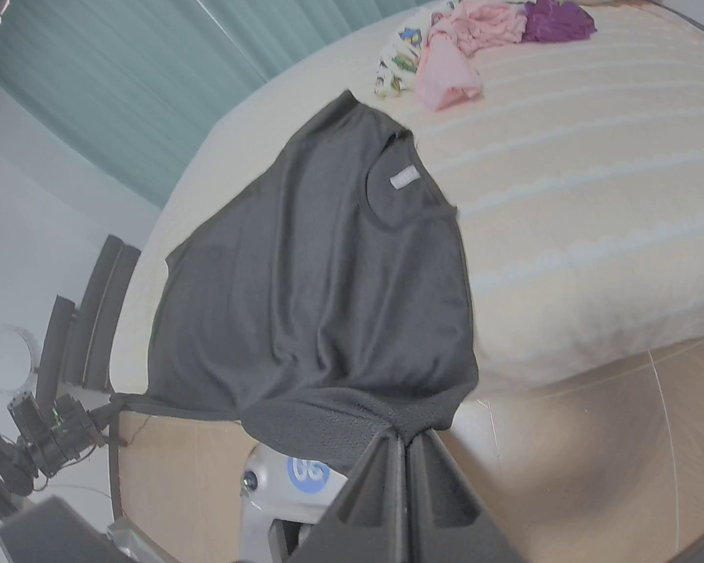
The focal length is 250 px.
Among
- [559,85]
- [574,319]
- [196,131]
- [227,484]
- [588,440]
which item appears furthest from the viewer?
[196,131]

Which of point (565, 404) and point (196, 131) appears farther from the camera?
point (196, 131)

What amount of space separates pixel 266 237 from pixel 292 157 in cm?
15.5

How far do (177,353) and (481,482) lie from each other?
64.0 cm

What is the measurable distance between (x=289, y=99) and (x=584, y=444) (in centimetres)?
118.1

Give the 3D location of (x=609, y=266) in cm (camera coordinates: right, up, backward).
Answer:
(19.9, 1.6, -13.6)

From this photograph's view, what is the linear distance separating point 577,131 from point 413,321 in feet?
0.912

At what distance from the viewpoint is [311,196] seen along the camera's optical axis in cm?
35.5

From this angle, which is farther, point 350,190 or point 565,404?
point 565,404

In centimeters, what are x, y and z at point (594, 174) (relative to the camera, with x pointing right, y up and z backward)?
(22.0, 10.6, -16.0)

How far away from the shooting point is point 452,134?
27.5 cm

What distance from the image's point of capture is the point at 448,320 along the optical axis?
0.182m

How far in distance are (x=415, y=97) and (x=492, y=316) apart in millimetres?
373

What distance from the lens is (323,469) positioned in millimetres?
350

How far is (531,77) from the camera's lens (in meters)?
0.255

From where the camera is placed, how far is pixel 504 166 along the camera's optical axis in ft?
0.713

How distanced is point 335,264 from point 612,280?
0.250 m

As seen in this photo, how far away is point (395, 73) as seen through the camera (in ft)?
1.167

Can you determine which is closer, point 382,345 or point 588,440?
point 382,345

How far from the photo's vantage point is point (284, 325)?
274 millimetres

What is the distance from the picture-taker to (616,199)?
14.2cm

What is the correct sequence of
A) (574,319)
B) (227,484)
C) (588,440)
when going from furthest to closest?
(227,484)
(588,440)
(574,319)

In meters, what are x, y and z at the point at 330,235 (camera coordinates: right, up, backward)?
(-0.025, 0.053, -0.294)
